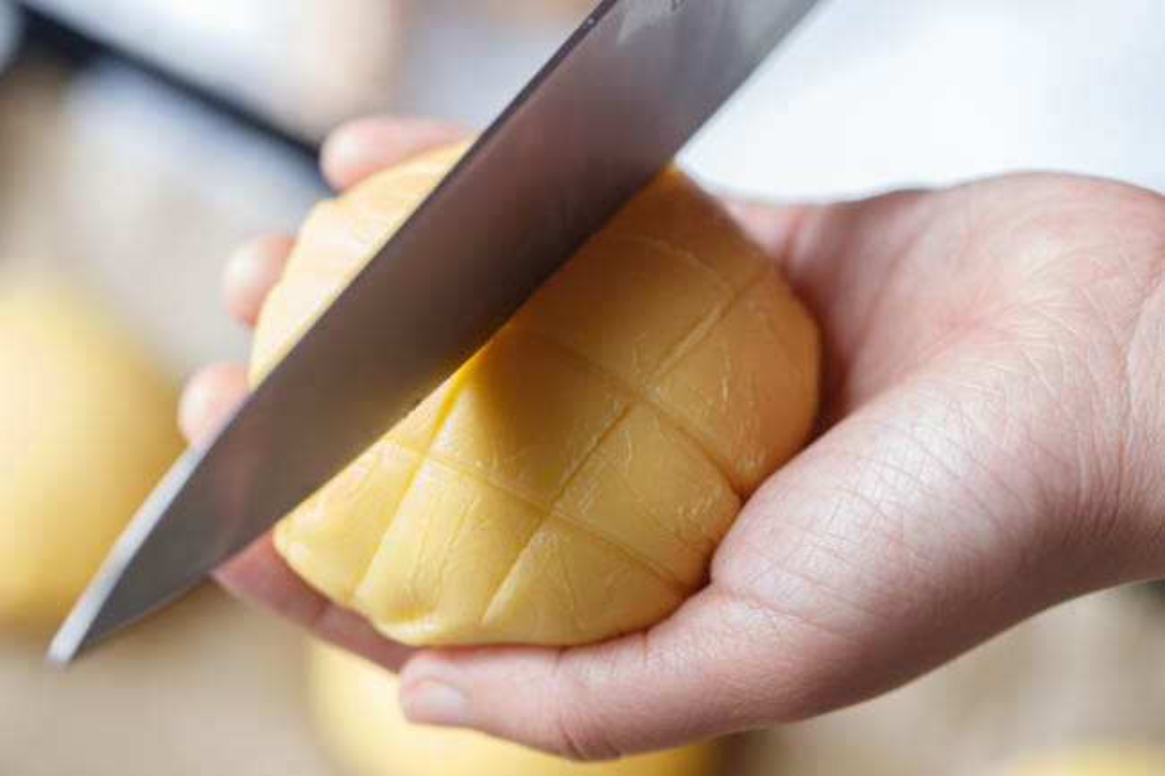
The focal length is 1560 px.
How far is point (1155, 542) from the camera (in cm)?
21.4
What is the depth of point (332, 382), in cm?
19.2
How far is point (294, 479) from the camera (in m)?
0.200
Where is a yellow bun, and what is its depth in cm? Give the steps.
Pixel: (558, 425)
Opposite edges: (294, 565), (800, 307)
Size in the image = sqrt((800 - 294)**2 + (565 - 307)**2) = 568 px
True size ~ 7.8 cm
Distance from the camera = focal length * true size / size in the image = 1560 * 7.8 / 568 = 21.4 cm
